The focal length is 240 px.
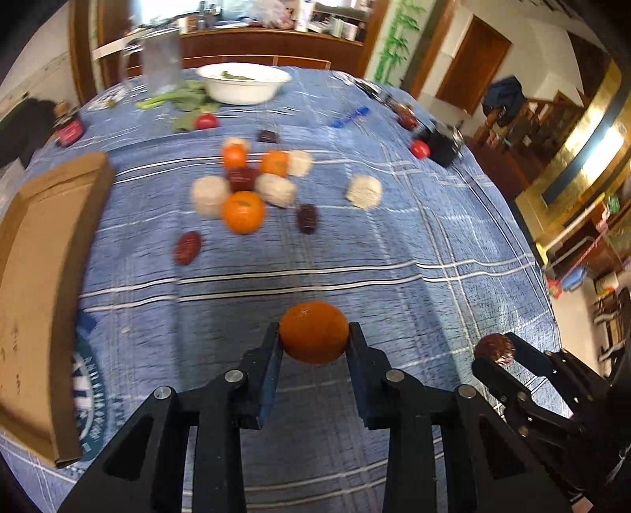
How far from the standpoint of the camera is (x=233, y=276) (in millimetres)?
178

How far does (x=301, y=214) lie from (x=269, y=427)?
6.59 inches

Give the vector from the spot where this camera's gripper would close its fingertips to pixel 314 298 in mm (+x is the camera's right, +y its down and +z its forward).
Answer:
(0, -10, 51)

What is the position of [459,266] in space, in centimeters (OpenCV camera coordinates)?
(15.4, 0.1, 22.6)

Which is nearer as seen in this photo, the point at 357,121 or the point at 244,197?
the point at 244,197

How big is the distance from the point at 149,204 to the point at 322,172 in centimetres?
18.9

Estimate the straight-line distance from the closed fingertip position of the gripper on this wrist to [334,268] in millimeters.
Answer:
77

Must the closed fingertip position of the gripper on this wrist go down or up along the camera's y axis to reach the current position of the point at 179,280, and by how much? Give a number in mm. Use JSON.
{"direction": "up", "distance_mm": 23}

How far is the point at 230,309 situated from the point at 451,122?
3883 millimetres

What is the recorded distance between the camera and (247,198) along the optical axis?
0.594ft

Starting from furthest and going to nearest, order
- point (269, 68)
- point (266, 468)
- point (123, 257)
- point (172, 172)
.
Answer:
1. point (269, 68)
2. point (172, 172)
3. point (123, 257)
4. point (266, 468)

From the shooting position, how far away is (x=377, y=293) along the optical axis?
0.636 ft

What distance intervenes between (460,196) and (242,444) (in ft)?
1.263

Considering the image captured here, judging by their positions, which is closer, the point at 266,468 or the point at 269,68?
the point at 266,468

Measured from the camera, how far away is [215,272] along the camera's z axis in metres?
0.177

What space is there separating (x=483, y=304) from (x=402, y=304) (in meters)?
0.106

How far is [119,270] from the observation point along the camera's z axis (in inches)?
6.16

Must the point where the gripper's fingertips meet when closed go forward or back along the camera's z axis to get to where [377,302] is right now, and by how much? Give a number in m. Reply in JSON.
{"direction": "forward", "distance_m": 0.059}

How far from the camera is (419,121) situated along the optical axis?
399mm

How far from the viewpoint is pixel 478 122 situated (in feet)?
10.797

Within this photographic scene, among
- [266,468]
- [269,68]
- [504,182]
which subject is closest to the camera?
[266,468]

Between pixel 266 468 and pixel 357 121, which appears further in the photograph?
pixel 357 121

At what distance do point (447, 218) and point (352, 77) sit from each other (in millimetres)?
493

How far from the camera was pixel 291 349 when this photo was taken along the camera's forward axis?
105mm

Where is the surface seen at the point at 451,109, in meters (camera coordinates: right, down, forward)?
(2.433, -2.772, 3.148)

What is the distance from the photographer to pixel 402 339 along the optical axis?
17.6 centimetres

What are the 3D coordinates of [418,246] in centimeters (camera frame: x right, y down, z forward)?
(10.4, -1.9, 22.9)
